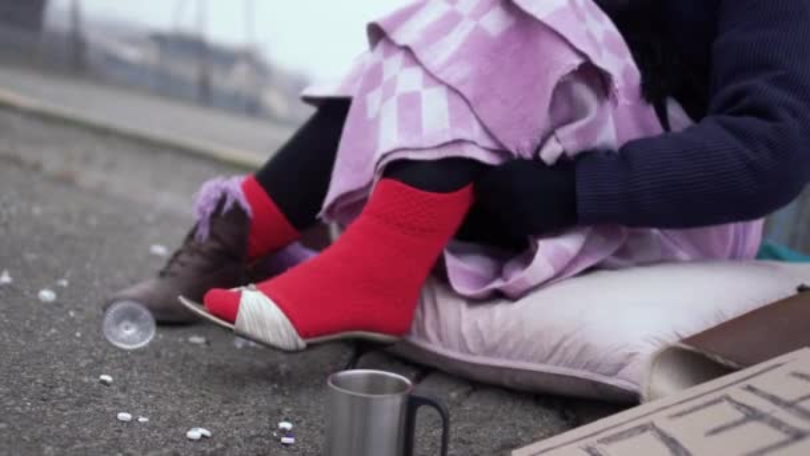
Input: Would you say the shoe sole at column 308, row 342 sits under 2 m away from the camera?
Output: Yes.
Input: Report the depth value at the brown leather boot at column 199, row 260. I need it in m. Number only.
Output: 1.580
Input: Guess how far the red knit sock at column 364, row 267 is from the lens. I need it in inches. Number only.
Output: 55.3
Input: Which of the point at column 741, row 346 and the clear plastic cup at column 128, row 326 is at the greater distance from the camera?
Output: clear plastic cup at column 128, row 326
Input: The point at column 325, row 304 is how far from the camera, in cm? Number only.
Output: 139.4
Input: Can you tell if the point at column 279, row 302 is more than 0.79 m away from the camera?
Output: Yes.
